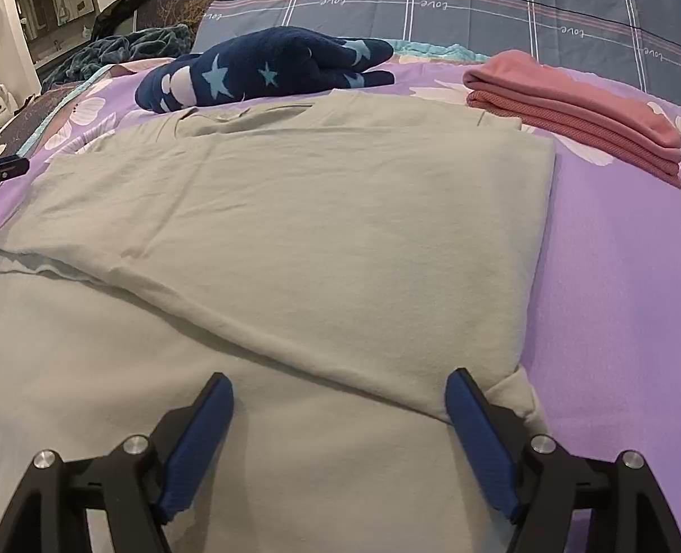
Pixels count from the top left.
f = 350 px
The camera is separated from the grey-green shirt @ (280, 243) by 5.9 in.
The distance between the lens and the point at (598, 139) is 7.3 in.
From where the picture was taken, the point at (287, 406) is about 3.9 in away.
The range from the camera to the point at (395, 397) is 3.8 in.
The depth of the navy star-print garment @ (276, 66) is 11.3 in.
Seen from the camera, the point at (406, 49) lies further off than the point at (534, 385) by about 21.3 in.
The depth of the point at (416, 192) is 6.3 in.
